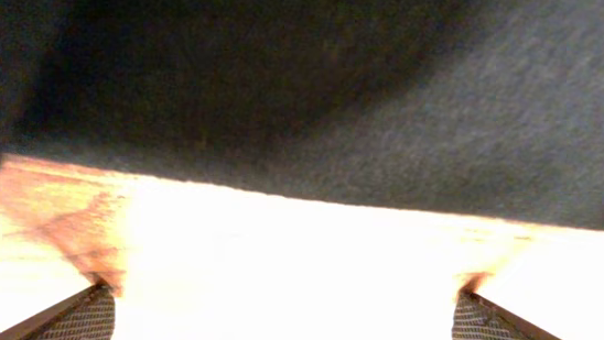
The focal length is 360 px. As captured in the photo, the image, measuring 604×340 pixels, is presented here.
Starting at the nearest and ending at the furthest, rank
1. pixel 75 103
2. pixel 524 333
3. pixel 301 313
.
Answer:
pixel 75 103
pixel 524 333
pixel 301 313

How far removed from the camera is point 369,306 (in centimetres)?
9.9

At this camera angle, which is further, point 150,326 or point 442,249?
point 150,326

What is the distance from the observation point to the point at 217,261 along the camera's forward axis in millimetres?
82

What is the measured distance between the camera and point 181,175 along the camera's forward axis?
0.200 feet

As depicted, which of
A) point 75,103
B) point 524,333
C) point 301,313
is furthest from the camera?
point 301,313

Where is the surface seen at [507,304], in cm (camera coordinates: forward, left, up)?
(9.8, -5.6, -3.7)

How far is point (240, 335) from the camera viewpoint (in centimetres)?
11.7

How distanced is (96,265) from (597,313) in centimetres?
13.5

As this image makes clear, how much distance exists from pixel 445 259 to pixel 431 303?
0.02 m

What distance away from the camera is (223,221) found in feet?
0.23

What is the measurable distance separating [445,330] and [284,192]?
0.271 feet

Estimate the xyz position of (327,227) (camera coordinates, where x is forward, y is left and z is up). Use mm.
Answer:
(72, -5, -12)

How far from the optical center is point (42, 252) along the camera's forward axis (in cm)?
7.9

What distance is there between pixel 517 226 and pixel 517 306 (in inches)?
1.62

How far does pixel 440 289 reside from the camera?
9.3cm

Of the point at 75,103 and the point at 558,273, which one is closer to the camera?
the point at 75,103

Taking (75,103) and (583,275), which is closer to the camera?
(75,103)

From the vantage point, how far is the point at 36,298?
9.7cm

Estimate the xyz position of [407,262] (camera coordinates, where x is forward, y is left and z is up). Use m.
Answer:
(0.082, -0.024, -0.021)

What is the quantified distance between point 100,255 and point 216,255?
1.08 inches

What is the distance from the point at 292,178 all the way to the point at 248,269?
3.3cm

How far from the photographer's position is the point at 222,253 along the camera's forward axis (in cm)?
7.9
